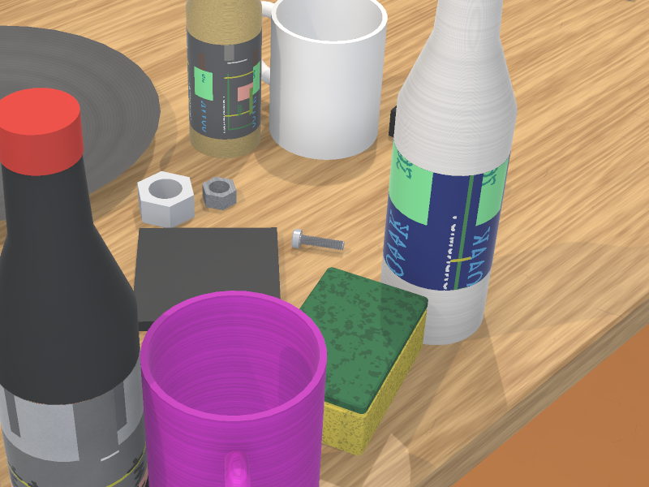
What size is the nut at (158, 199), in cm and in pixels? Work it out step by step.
Real size ≈ 3.3 cm
Edge pixels: (139, 201), (193, 197)
Size in the image = sqrt((193 - 139)^2 + (201 - 197)^2) = 54 px
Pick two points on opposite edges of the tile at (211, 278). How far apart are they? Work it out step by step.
Real size ≈ 8.2 cm
Edge pixels: (134, 279), (279, 278)
Size in the image = sqrt((279 - 134)^2 + (279 - 278)^2) = 145 px
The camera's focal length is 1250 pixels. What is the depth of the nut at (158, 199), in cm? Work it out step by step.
Depth = focal length * real size / size in the image = 1250 * 3.3 / 54 = 76.4 cm
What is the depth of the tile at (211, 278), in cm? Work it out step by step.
Depth = focal length * real size / size in the image = 1250 * 8.2 / 145 = 70.7 cm
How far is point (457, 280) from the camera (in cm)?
65.9
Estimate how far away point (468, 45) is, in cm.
58.5
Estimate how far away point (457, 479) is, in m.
0.647
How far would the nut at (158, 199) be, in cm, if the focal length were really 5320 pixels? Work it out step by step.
Depth = focal length * real size / size in the image = 5320 * 3.3 / 54 = 325.1 cm
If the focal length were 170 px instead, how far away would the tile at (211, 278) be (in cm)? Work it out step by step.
Depth = focal length * real size / size in the image = 170 * 8.2 / 145 = 9.6 cm
